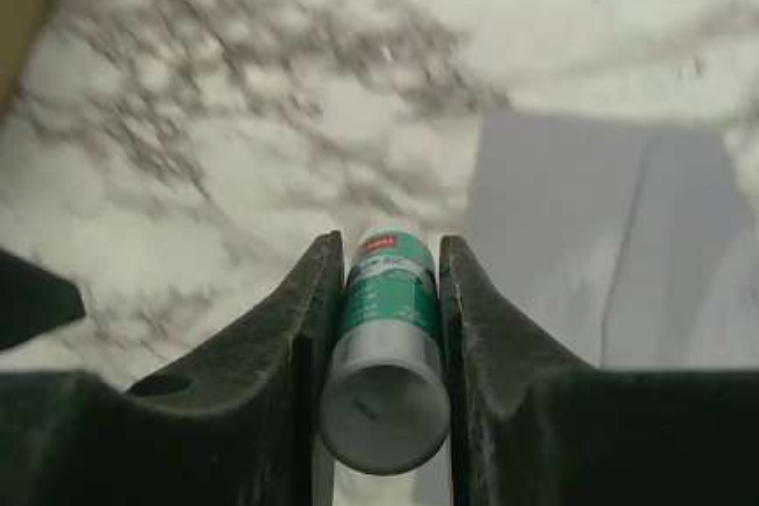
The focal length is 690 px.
From the image, the width of the glue stick at [380, 369] is estimated at 0.7 in.
The depth at the glue stick at [380, 369] is 4.0 in.
